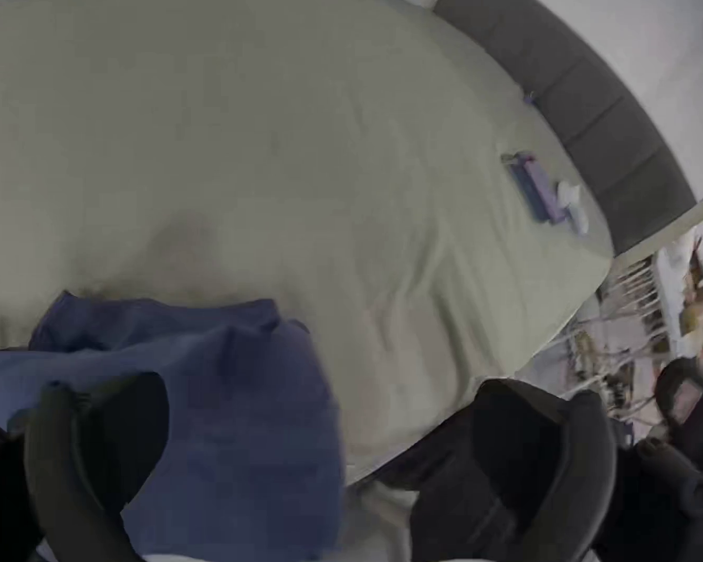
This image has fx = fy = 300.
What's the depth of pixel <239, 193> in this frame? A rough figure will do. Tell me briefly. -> The distance from the camera to pixel <239, 193> is 0.23 meters.
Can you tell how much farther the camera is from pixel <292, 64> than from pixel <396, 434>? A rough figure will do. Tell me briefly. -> Compared with pixel <396, 434>, pixel <292, 64> is farther from the lens by 0.09 meters.
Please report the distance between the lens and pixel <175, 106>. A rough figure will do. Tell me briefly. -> Pixel <175, 106> sits 0.23 meters from the camera.
